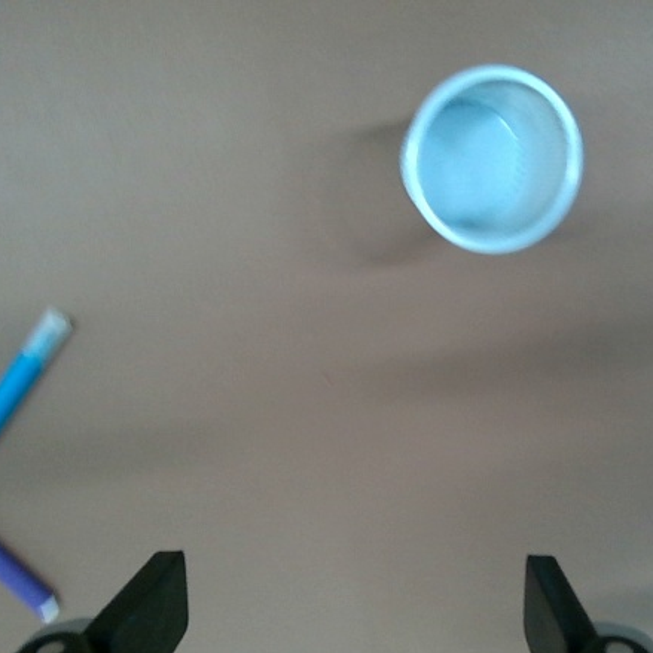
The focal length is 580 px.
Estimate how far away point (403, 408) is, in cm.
43.7
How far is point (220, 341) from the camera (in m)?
0.408
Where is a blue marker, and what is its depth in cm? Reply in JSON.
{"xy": [11, 385], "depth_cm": 39.6}
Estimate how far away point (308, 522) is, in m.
0.460
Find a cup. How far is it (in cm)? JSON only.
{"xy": [491, 155], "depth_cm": 38.4}
